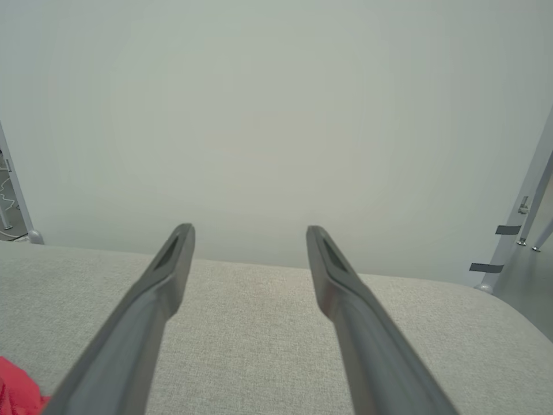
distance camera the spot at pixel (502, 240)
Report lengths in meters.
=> 0.627 m.
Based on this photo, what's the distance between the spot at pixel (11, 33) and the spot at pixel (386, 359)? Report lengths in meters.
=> 0.876 m.
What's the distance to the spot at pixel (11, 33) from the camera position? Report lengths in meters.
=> 0.534 m.
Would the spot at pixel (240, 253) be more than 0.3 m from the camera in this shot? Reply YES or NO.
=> YES.
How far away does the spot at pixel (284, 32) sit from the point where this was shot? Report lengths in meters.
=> 0.505 m.
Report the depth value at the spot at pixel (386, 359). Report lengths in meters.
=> 0.064 m.
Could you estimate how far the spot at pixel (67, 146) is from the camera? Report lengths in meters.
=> 0.629 m.
